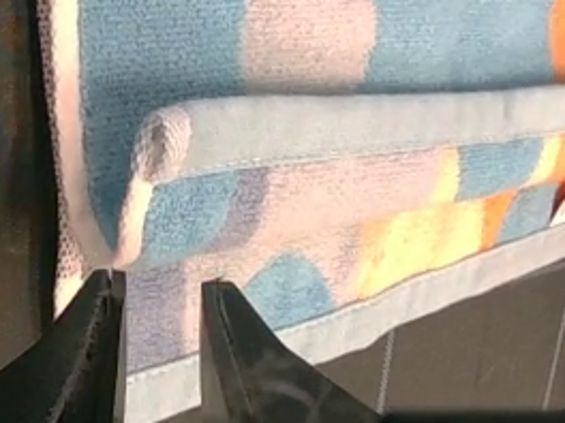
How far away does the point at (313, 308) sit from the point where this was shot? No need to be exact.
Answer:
24 centimetres
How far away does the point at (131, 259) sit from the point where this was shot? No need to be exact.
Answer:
16 centimetres
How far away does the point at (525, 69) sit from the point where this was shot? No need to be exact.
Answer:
26 centimetres
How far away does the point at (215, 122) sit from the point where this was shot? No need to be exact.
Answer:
16 centimetres
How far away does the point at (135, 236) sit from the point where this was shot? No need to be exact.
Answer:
16 centimetres
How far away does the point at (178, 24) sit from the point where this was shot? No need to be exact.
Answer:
17 centimetres
